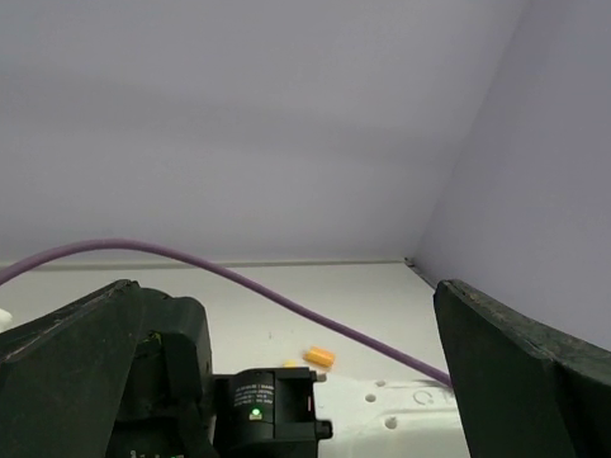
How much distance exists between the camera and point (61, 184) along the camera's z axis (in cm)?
74.1

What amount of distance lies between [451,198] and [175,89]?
67.2cm

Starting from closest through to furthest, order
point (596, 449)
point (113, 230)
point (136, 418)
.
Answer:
point (596, 449) → point (136, 418) → point (113, 230)

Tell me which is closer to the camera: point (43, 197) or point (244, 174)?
point (43, 197)

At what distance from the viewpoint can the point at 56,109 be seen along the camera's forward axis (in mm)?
687

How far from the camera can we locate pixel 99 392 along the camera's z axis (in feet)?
0.397

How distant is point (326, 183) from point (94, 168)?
429mm

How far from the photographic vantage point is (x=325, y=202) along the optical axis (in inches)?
39.61

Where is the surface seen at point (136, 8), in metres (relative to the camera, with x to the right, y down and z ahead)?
(-0.228, -0.297, 0.668)

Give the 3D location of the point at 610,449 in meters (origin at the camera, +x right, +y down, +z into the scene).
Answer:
(0.040, 0.029, 0.064)

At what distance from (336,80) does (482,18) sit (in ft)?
1.083

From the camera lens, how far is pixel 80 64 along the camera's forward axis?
2.200 ft

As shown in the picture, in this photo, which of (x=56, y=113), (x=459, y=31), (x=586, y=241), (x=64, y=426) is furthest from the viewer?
(x=459, y=31)

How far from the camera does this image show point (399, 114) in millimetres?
982

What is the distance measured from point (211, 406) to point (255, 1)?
62.4 centimetres

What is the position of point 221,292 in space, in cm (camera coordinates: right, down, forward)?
(-14.0, 10.6, 82.6)

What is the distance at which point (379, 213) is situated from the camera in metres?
1.100

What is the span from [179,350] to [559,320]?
0.851 metres

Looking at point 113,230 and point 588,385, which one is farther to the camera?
point 113,230

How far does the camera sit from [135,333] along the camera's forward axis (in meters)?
0.147

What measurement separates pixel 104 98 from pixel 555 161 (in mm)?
793

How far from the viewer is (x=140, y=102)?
2.409 ft

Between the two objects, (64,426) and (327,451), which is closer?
(64,426)
